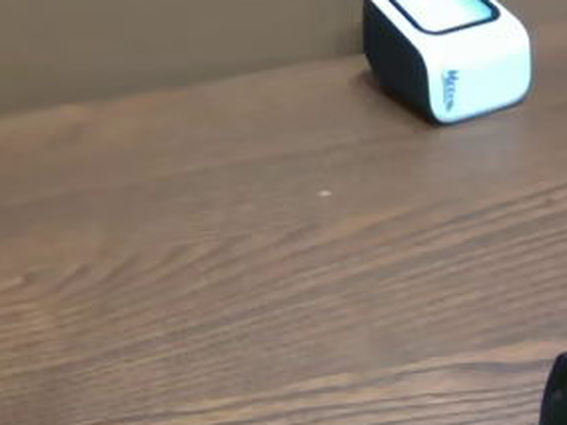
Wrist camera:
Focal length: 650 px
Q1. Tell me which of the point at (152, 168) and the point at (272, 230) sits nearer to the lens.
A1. The point at (272, 230)

